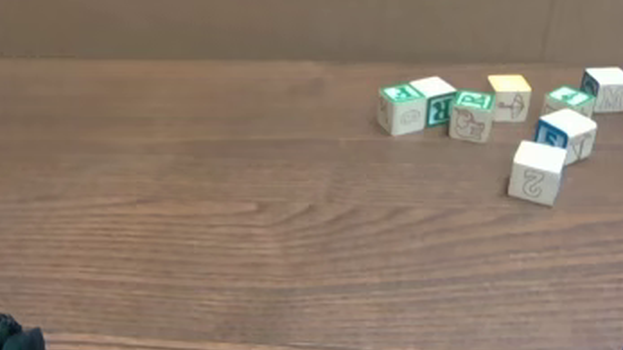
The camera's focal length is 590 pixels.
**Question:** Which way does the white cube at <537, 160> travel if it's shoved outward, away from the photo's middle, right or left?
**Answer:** right

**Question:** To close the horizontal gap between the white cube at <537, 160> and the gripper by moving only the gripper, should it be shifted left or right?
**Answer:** right

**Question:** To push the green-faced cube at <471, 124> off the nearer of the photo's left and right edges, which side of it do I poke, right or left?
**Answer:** left

